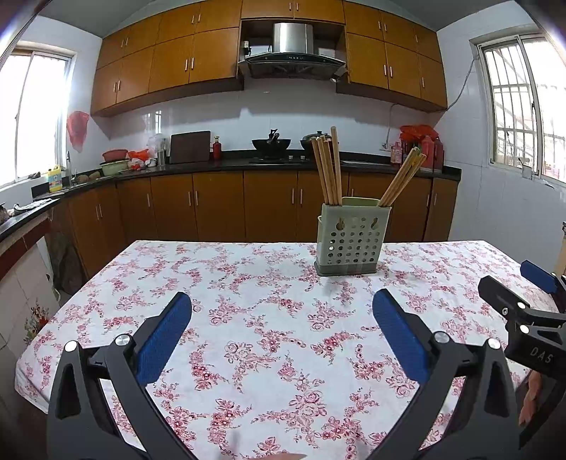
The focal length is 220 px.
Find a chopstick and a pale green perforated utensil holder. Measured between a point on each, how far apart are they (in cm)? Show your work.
Chopstick: pixel (335, 149), depth ≈ 29.4 cm
Pale green perforated utensil holder: pixel (350, 229), depth ≈ 38.1 cm
Gap in the image plane ≈ 12.4 cm
Depth gap = 38.1 - 29.4 = 8.7 cm
Straight-line distance = √(gap in the image plane² + depth gap²) = √(12.4² + 8.7²) = 15.1 cm
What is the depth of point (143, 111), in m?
1.72
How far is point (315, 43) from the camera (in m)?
1.56
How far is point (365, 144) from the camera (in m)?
1.94
